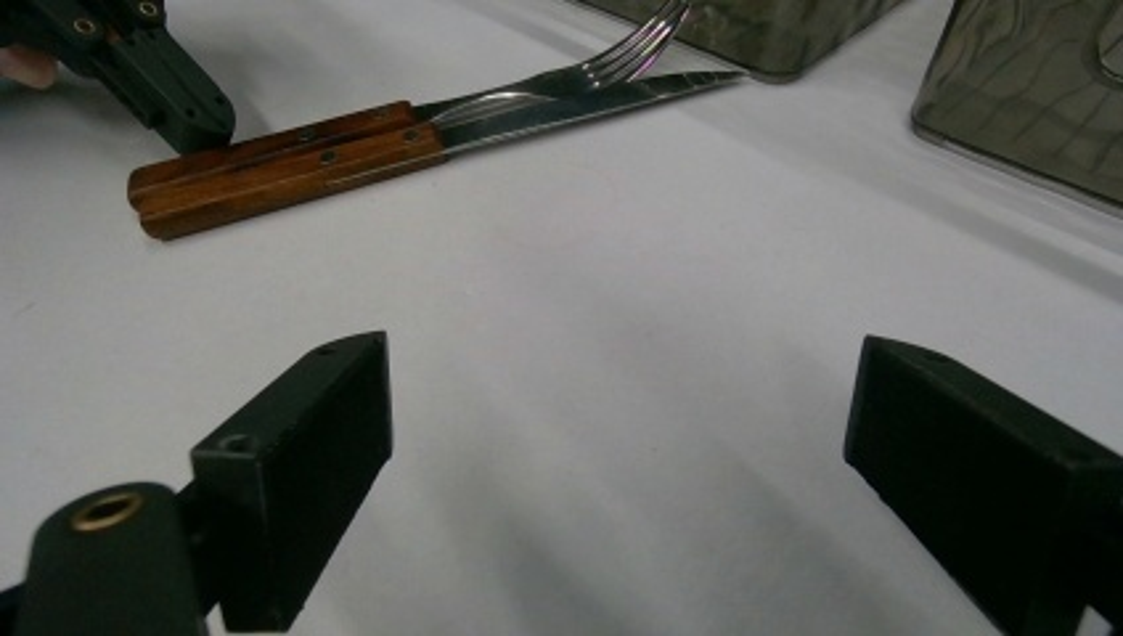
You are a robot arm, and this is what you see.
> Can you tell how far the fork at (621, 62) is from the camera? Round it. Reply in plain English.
The fork at (621, 62) is at a depth of 21 cm.
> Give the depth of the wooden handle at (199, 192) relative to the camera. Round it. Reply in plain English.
The camera sees the wooden handle at (199, 192) at a depth of 18 cm.
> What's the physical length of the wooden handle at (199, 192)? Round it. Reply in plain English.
End to end, the wooden handle at (199, 192) spans about 10 cm.
